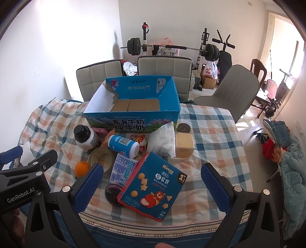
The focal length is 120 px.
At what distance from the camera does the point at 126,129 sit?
429 mm

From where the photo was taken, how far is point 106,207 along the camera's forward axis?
27.7cm

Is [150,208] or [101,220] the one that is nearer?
[150,208]

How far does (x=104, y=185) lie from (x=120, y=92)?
0.432 meters

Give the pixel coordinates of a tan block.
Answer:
(184,146)

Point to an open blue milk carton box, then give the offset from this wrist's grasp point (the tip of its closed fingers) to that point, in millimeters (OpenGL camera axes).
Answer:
[132,122], offset (-68, 61, -266)

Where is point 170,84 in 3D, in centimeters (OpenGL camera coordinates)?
(8.2, 19.7, -48.8)

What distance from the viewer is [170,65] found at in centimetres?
73.6

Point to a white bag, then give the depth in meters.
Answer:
(162,140), 0.330 meters

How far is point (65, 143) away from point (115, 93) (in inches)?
13.33

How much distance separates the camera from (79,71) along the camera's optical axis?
711mm

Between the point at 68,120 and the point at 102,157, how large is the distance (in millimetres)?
308

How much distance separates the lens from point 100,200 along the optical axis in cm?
29.0

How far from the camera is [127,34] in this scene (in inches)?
64.39

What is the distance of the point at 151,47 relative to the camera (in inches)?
64.11

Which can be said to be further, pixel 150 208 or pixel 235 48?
pixel 235 48

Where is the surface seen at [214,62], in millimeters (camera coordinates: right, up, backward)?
(1122, 1206, -1650)

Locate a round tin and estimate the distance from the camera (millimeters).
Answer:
(184, 127), 440 millimeters

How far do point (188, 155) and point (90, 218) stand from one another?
1.252 feet

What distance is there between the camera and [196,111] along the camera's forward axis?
20.15 inches

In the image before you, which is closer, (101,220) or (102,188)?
(101,220)

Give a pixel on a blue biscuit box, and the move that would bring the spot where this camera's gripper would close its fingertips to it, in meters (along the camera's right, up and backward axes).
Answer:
[153, 186], offset (0.002, -0.095, -0.123)
